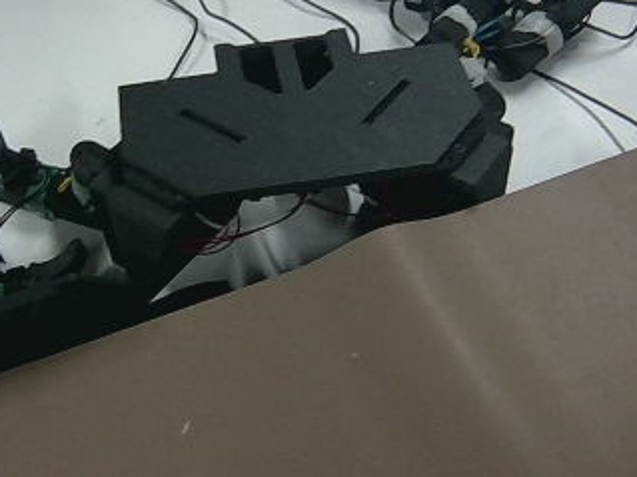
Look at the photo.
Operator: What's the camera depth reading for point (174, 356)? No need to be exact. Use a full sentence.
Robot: Point (174, 356) sits 56 cm from the camera.
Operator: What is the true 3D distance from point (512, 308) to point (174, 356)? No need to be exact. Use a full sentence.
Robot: Point (512, 308) and point (174, 356) are 20 cm apart.
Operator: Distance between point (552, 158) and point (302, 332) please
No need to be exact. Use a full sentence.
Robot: The actual distance between point (552, 158) and point (302, 332) is close to 31 cm.
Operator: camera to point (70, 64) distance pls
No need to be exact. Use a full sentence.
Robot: From the look of it, point (70, 64) is 87 cm from the camera.
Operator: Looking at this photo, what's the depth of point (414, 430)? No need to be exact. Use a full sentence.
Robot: Relative to the camera, point (414, 430) sits at a depth of 52 cm.
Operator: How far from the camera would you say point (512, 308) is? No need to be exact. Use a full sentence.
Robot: In this image, the depth of point (512, 308) is roughly 56 cm.
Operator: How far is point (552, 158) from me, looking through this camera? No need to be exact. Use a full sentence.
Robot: The distance from the camera to point (552, 158) is 76 cm.
